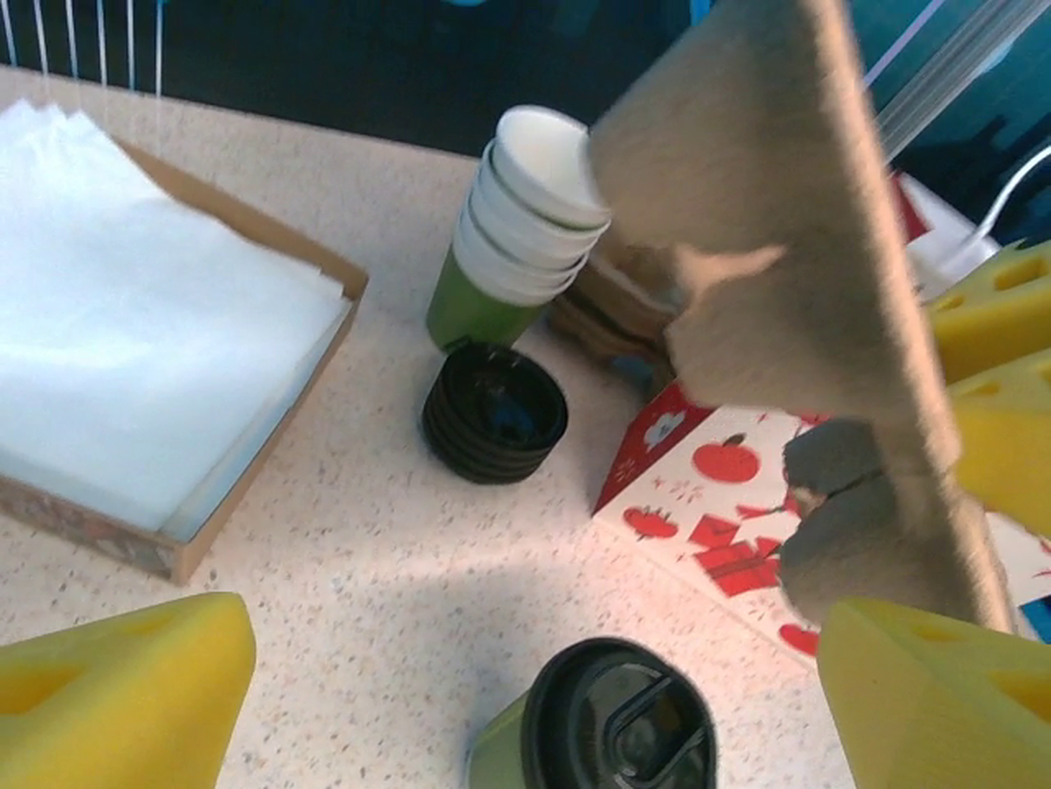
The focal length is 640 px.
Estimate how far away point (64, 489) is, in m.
0.299
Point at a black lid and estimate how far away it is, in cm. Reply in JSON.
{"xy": [614, 719], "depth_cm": 25.2}
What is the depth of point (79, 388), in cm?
32.8
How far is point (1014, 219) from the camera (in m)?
0.688
